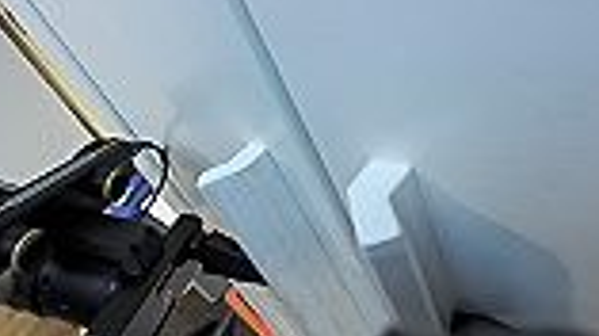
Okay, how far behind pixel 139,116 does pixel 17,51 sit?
1376 mm

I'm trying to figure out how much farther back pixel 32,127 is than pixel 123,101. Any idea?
1437 mm

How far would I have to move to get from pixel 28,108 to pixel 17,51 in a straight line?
293 mm

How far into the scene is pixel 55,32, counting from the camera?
302 mm

